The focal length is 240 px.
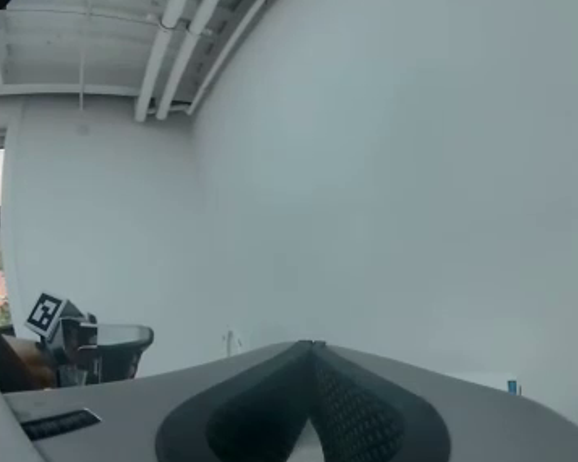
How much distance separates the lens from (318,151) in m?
1.141

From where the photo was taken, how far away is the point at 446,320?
814 mm

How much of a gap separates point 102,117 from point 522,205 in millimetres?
2820

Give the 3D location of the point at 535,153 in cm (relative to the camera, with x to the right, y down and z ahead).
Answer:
(73.8, -22.4, 50.2)

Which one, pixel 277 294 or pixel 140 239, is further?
pixel 140 239

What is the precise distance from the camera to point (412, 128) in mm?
790

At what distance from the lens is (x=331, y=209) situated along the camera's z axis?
1.144 metres

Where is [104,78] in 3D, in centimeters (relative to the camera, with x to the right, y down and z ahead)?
(-160.9, -125.0, 161.0)

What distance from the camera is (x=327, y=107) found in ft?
3.452

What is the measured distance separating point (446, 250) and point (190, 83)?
259.2cm

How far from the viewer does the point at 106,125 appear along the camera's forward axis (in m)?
1.781

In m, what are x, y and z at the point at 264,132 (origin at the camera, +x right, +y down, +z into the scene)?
(-0.156, -0.601, 1.420)

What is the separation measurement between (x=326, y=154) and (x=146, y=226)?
1559mm

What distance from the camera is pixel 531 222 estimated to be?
54.8cm

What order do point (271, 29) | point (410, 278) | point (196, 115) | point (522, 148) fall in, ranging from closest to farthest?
point (522, 148) < point (410, 278) < point (271, 29) < point (196, 115)

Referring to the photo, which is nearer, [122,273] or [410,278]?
[410,278]

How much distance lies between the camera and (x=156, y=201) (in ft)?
6.345

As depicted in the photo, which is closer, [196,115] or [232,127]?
[232,127]

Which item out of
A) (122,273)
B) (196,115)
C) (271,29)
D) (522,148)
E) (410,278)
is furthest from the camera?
(196,115)

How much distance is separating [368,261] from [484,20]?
104.7 centimetres

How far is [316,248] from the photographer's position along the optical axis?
4.094ft

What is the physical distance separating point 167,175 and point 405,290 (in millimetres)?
2031

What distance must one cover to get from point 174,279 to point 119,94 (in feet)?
5.482
